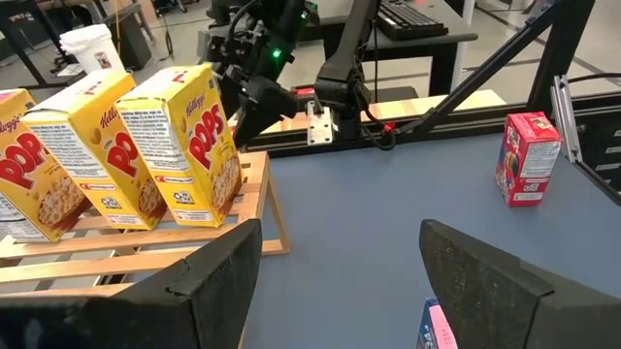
Measured from the fingertips in the gripper frame, the yellow cereal box seen at (x=74, y=121) lies seventeen centimetres left, two centimetres up and twelve centimetres forward.
Looking down the gripper's axis, the fingertips are behind the red box seen at (x=531, y=140) by twenty-nine centimetres.
